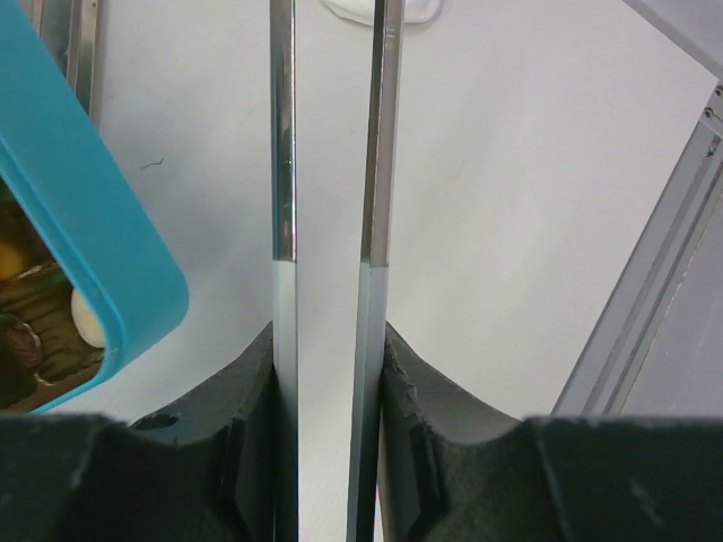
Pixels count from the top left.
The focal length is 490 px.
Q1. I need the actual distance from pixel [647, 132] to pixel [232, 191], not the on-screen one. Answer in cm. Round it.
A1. 38 cm

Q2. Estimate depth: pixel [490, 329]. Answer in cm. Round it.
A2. 40 cm

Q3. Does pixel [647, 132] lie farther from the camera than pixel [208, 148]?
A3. Yes

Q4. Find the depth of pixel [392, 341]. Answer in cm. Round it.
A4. 12 cm

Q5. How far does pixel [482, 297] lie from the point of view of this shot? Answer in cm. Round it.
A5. 40 cm

